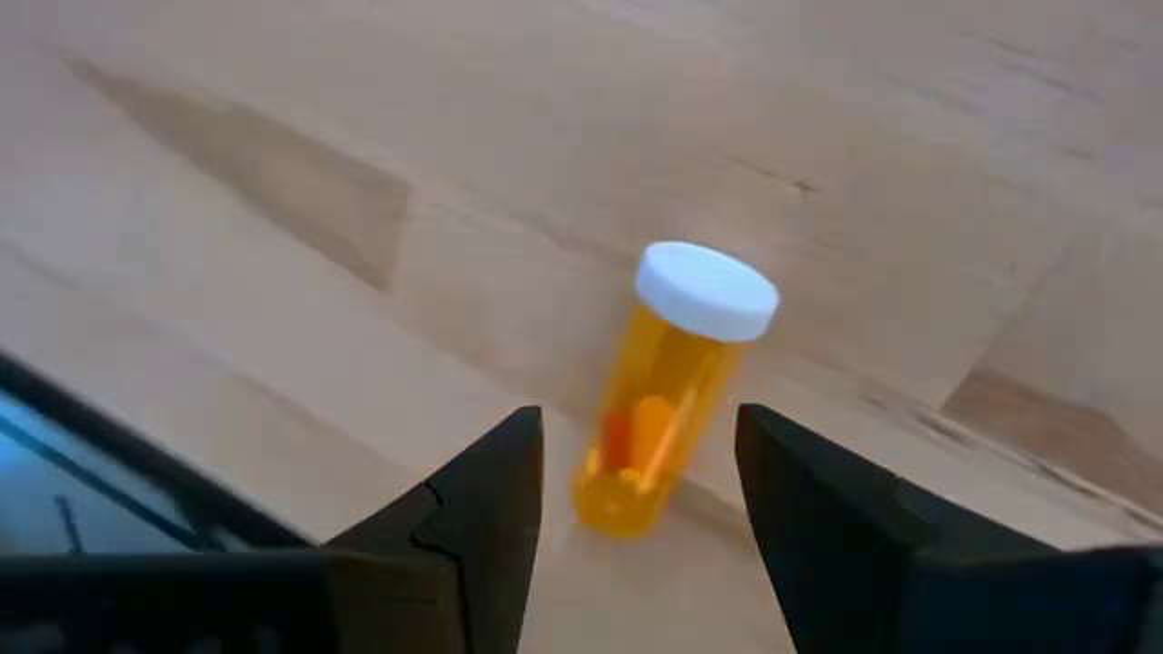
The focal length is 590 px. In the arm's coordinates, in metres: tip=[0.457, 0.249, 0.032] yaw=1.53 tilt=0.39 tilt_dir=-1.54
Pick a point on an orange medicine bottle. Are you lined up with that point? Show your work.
Orange medicine bottle: at (664, 395)
Where the gripper would land: (673, 388)
Gap right in the image ≈ -0.002 m
Gap up in the image ≈ -0.002 m
Image right, in the arm's axes = (cos(yaw), sin(yaw)) = (cos(1.53), sin(1.53)) = (0.041, 0.999)
Image up, in the arm's axes = (-sin(yaw), cos(yaw)) = (-0.999, 0.041)
Move = gap right × image right + gap up × image up = -0.002 × (0.041, 0.999) + (-0.002) × (-0.999, 0.041) = (0.002, -0.002) m
New position = tip + move = (0.457, 0.249) + (0.002, -0.002) = (0.459, 0.247) m
Distance to move = √(0.002² + (-0.002)²) = 0.003 m
Lined up (within 0.02 m)? 0.003 < 0.02, so yes
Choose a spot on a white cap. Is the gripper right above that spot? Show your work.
White cap: at (707, 289)
Where the gripper would land: (673, 388)
Gap right in the image ≈ 0.006 m
Gap up in the image ≈ 0.023 m
Image right, in the arm's axes = (cos(yaw), sin(yaw)) = (cos(1.53), sin(1.53)) = (0.041, 0.999)
Image up, in the arm's axes = (-sin(yaw), cos(yaw)) = (-0.999, 0.041)
Move = gap right × image right + gap up × image up = 0.006 × (0.041, 0.999) + 0.023 × (-0.999, 0.041) = (-0.023, 0.007) m
New position = tip + move = (0.457, 0.249) + (-0.023, 0.007) = (0.434, 0.256) m
Distance to move = √((-0.023)² + 0.007²) = 0.024 m
Lined up (within 0.02 m)? 0.024 ≥ 0.02, so no
